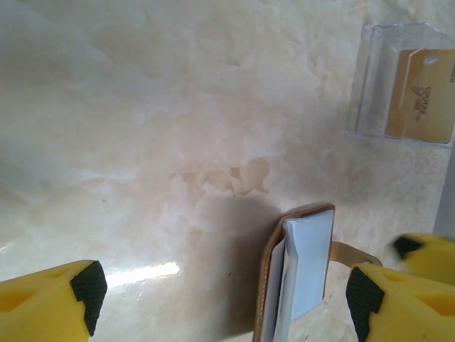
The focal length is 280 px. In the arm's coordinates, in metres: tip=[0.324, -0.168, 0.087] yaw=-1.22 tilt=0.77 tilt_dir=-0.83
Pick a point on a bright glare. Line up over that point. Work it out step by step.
Bright glare: pixel (151, 272)
Spot straight below the gripper: (132, 219)
Gap right in the picture ≈ 0.009 m
Gap up in the picture ≈ -0.034 m
Picture right, in the arm's axes = (cos(yaw), sin(yaw)) = (cos(-1.22), sin(-1.22)) = (0.344, -0.939)
Picture up, in the arm's axes = (-sin(yaw), cos(yaw)) = (0.939, 0.344)
Move = gap right × picture right + gap up × picture up = 0.009 × (0.344, -0.939) + (-0.034) × (0.939, 0.344) = (-0.029, -0.020) m
Target = tip + move = (0.324, -0.168) + (-0.029, -0.020) = (0.295, -0.188) m
Distance to move = √((-0.029)² + (-0.020)²) = 0.035 m
Already lined up (within 0.02 m)? 0.035 ≥ 0.02, so no
